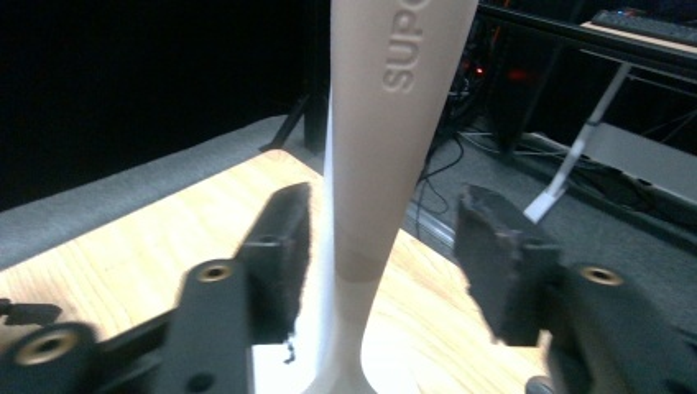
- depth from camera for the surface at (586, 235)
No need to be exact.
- The depth is 1.4 meters.
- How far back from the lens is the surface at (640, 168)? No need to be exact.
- Roughly 1.3 meters from the viewpoint.
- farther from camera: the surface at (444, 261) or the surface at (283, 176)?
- My answer is the surface at (283, 176).
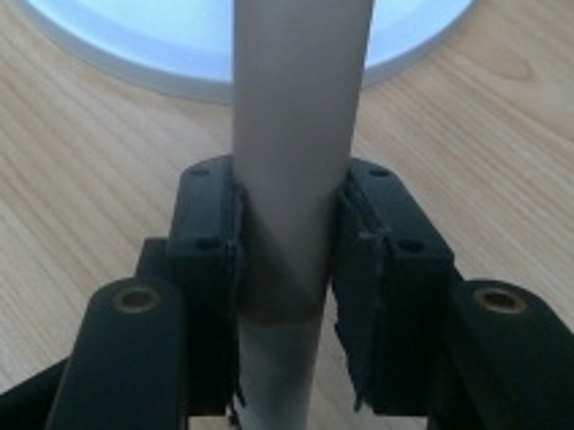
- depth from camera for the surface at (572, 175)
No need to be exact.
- The depth is 0.2 meters.
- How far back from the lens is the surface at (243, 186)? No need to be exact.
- Roughly 0.1 meters from the viewpoint.
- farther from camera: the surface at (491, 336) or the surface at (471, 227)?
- My answer is the surface at (471, 227).
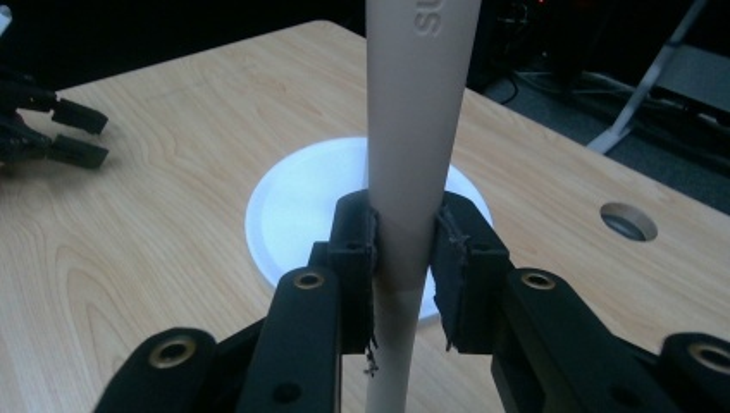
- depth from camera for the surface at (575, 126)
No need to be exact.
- The depth is 1.6 meters.
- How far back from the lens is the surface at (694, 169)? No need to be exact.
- Roughly 1.4 meters from the viewpoint.
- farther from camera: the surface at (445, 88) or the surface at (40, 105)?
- My answer is the surface at (40, 105).
